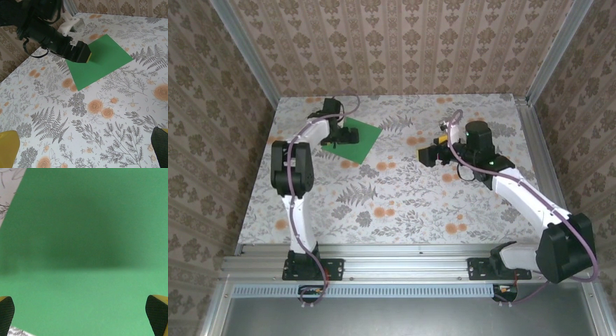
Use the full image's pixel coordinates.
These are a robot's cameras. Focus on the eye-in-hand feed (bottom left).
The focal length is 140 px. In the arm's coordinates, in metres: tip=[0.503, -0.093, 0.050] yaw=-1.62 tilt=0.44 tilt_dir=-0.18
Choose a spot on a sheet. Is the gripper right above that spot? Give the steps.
Sheet: at (89, 238)
Going straight down, the gripper lands at: (77, 289)
Gap right in the picture ≈ 0.012 m
Gap up in the picture ≈ 0.046 m
Picture right, in the arm's axes = (cos(yaw), sin(yaw)) = (cos(-1.62), sin(-1.62)) = (-0.049, -0.999)
Picture up, in the arm's axes = (-sin(yaw), cos(yaw)) = (0.999, -0.049)
Move = gap right × picture right + gap up × picture up = 0.012 × (-0.049, -0.999) + 0.046 × (0.999, -0.049) = (0.045, -0.014) m
Goal = tip + move = (0.503, -0.093) + (0.045, -0.014) = (0.548, -0.107) m
Length of the move = √(0.045² + (-0.014)²) = 0.047 m
Lined up (within 0.02 m)? 0.047 ≥ 0.02, so no
